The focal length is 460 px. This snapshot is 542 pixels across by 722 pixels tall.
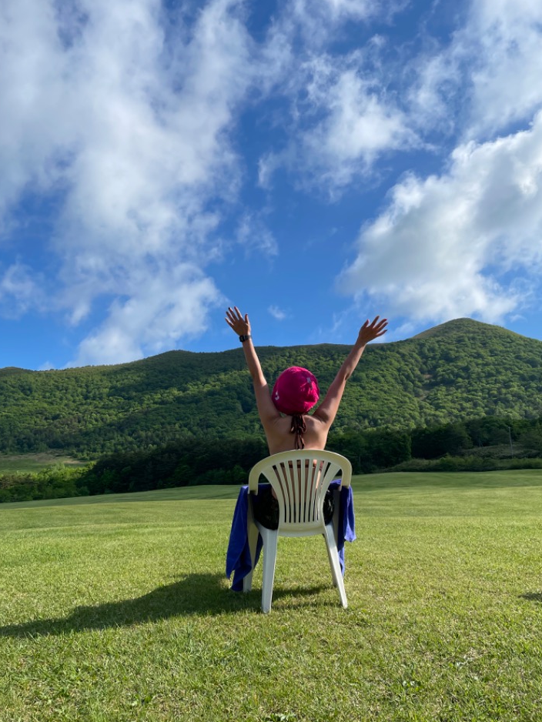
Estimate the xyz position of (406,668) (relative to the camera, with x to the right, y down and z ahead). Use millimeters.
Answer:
(764, 1747, 2581)

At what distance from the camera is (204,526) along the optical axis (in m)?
12.1

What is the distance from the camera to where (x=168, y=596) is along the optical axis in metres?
4.27

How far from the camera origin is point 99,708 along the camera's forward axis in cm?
225

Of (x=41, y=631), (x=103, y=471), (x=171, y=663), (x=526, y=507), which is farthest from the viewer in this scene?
(x=103, y=471)

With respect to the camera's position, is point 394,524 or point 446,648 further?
point 394,524

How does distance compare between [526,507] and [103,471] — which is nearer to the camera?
[526,507]

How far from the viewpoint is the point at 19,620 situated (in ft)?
12.1

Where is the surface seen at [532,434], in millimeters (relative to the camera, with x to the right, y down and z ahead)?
(29933, 8596, 52817)

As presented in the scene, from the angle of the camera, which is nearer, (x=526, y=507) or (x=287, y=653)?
(x=287, y=653)

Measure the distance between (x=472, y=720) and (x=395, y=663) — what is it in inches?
24.9

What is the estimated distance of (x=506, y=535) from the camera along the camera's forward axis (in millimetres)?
7799

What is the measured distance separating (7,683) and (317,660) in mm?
1751

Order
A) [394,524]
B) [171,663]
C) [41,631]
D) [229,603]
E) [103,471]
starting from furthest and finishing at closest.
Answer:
[103,471] → [394,524] → [229,603] → [41,631] → [171,663]

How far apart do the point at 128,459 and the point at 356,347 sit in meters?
56.7

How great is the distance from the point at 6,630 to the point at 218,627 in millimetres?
1585

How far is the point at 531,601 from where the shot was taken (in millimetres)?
3770

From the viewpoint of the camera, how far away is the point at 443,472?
132 feet

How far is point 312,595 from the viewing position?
13.8ft

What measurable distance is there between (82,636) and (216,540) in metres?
5.37

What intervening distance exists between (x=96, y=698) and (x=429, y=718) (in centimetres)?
164

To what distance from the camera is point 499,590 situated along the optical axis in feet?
13.6

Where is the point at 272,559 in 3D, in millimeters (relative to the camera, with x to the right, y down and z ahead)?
(10, 1673, 3835)
